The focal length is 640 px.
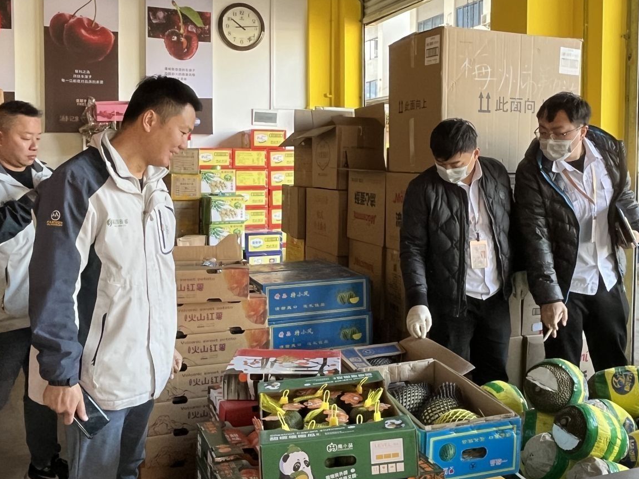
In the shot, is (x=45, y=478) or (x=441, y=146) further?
(x=45, y=478)

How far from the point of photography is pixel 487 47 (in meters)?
2.57

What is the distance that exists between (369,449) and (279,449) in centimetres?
17

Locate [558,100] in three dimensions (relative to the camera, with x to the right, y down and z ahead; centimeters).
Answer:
(88, -51, 228)

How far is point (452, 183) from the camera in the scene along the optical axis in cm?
234

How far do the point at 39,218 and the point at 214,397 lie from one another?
651 millimetres

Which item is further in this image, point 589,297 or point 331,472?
point 589,297

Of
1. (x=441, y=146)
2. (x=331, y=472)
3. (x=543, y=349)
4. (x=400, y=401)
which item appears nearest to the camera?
(x=331, y=472)

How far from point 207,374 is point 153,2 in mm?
5831

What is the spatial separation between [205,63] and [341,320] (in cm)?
537

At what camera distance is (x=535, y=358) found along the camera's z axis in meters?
2.65

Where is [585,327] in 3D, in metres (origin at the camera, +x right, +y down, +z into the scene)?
(1.05, 0.35, 2.50)

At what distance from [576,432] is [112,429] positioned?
3.81 feet

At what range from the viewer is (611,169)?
240 centimetres

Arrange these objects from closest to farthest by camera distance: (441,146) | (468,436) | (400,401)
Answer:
(468,436) < (400,401) < (441,146)

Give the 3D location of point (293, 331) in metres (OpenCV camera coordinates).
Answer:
(-0.10, 0.37, 2.67)

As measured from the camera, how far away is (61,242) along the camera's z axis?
1.56 metres

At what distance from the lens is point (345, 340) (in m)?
2.77

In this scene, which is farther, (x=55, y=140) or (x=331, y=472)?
(x=55, y=140)

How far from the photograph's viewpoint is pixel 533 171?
2.38 meters

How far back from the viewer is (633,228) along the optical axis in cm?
240

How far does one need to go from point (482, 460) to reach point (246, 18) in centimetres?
685

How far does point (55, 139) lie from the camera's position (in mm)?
6938
